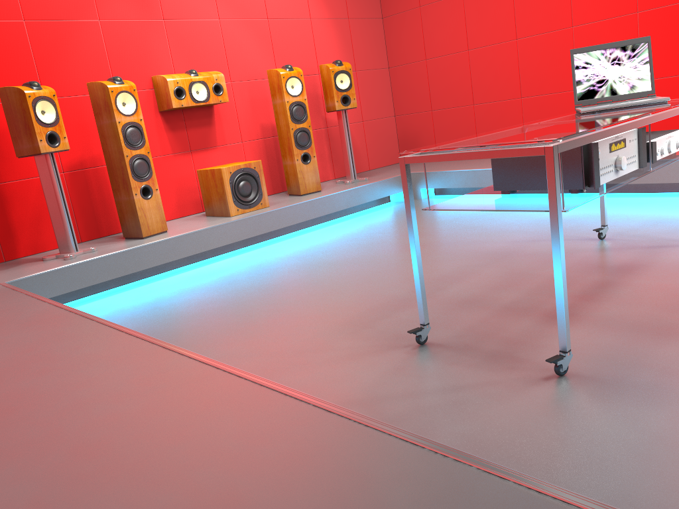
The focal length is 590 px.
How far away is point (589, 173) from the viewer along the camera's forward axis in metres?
1.88

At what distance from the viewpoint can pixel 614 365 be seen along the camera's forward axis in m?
1.75

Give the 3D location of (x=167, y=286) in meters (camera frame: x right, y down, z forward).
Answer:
(-1.05, 0.20, 3.57)

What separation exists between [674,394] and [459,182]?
3580 millimetres

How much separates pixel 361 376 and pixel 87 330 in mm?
967

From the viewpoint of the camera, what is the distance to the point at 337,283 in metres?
3.06

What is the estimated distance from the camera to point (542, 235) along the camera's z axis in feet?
11.1

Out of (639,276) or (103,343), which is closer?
(103,343)

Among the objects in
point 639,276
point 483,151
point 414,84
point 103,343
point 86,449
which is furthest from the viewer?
point 414,84

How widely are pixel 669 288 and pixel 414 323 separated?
1.00m

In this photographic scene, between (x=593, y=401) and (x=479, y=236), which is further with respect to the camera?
(x=479, y=236)

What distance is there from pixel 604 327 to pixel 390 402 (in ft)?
2.73

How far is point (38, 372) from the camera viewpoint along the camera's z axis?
67.7 inches

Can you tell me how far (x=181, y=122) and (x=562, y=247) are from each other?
3.66 metres

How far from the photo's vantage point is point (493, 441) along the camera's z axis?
146 centimetres

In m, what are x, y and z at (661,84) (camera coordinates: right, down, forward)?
(2.41, -1.27, 4.41)

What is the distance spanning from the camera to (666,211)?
3510mm

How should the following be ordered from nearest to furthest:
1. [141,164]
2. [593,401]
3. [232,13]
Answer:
[593,401] → [141,164] → [232,13]

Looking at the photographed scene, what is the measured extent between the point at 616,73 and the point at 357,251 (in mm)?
1743

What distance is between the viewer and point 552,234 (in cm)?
165

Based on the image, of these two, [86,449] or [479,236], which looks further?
[479,236]

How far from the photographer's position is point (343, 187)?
5029 mm

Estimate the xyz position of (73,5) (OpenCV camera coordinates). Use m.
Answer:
(-1.82, -1.71, 4.04)
